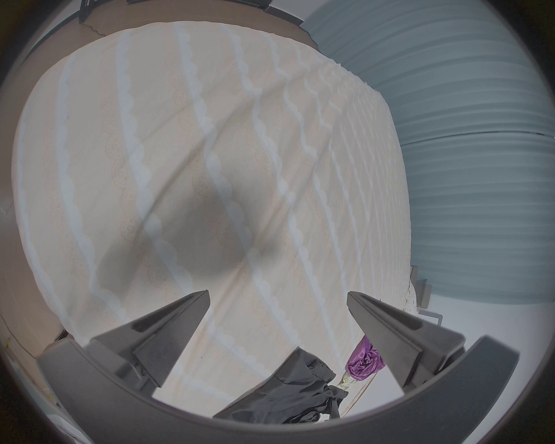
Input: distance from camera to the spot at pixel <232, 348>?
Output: Looks like 15.2 centimeters.
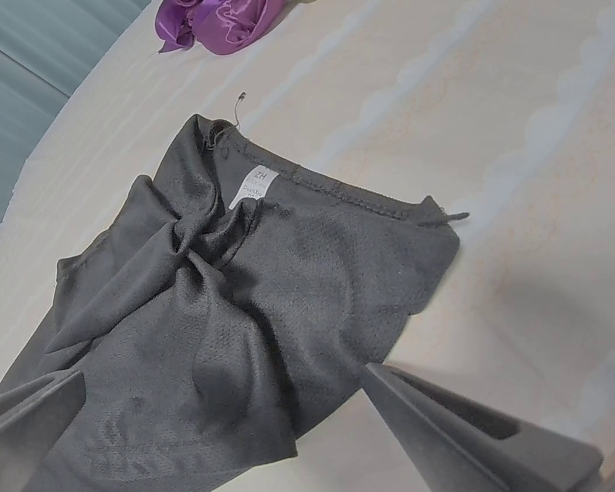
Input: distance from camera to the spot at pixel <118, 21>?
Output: Looks like 101.8 centimeters.
